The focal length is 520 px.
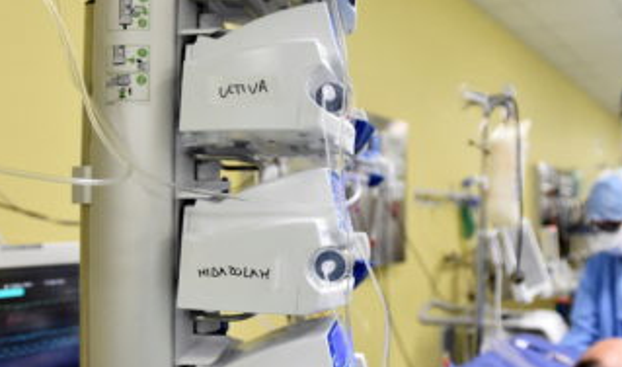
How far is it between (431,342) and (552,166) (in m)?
2.27

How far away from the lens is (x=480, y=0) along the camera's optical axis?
321cm

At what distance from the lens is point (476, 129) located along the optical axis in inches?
126

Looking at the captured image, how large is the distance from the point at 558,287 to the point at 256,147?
3.25 metres

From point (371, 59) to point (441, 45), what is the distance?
749 mm

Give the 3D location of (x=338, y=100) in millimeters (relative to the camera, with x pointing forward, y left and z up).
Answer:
(619, -36, 98)

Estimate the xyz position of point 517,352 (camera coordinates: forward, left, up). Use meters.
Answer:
(1.78, -0.75, -0.61)

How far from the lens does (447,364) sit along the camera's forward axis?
90.8 inches

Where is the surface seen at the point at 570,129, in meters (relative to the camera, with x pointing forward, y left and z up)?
(4.82, -2.60, 0.54)

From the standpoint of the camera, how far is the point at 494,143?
2.14m

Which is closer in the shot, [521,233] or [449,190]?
[521,233]

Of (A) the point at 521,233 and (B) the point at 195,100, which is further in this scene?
(A) the point at 521,233

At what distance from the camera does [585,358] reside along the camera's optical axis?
5.04 feet

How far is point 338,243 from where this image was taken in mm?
621

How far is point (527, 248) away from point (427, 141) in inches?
32.0

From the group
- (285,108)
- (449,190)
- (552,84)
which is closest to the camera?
(285,108)

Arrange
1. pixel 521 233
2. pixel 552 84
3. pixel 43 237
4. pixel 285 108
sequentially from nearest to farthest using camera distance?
pixel 285 108 < pixel 43 237 < pixel 521 233 < pixel 552 84

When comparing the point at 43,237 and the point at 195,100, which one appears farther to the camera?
the point at 43,237

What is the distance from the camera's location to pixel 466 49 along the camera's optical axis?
314cm

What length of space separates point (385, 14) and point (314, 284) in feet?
6.90

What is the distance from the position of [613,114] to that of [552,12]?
12.4ft

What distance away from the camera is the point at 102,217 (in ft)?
2.26

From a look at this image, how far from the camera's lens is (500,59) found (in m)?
3.53
